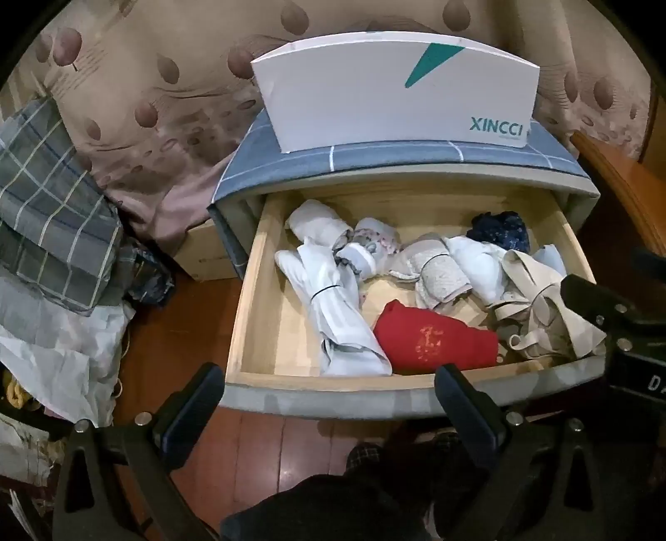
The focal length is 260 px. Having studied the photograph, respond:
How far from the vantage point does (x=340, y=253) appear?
303 mm

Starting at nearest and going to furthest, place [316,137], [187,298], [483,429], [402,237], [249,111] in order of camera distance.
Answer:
[483,429] < [316,137] < [402,237] < [249,111] < [187,298]

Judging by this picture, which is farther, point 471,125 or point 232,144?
point 232,144

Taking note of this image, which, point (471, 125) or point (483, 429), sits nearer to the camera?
point (483, 429)

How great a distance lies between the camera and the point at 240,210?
274 millimetres

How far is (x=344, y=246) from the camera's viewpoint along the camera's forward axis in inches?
12.34

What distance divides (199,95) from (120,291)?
588mm

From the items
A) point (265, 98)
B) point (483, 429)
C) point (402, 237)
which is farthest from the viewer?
point (402, 237)

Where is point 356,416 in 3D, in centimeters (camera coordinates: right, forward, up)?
(1.6, 13.9, -7.8)

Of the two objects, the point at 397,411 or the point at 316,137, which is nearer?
the point at 397,411

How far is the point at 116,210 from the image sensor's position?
1.863 ft

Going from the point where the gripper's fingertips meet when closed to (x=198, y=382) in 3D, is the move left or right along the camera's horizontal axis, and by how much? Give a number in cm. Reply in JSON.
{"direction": "left", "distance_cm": 4.8}

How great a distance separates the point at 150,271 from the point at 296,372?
0.675 metres

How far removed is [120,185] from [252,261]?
64.2cm

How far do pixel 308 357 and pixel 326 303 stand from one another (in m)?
0.075

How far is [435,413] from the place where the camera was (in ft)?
0.422

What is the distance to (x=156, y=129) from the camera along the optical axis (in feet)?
1.421

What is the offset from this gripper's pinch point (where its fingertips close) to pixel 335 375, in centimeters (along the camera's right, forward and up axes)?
(0.6, 7.8, -4.0)

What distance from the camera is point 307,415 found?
14.3 cm

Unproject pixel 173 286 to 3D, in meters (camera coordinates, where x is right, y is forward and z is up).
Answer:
(-0.537, 0.769, 0.000)

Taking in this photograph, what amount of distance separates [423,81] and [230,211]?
241 mm

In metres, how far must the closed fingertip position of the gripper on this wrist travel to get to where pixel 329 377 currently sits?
0.075

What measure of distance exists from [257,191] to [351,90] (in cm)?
13.7

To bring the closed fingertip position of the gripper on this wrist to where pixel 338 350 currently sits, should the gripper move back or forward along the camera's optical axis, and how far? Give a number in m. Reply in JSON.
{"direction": "forward", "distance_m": 0.086}

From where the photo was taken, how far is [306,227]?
0.318 meters

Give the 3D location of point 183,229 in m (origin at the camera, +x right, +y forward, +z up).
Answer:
(-0.364, 0.556, 0.145)

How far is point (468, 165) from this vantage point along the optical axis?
201mm
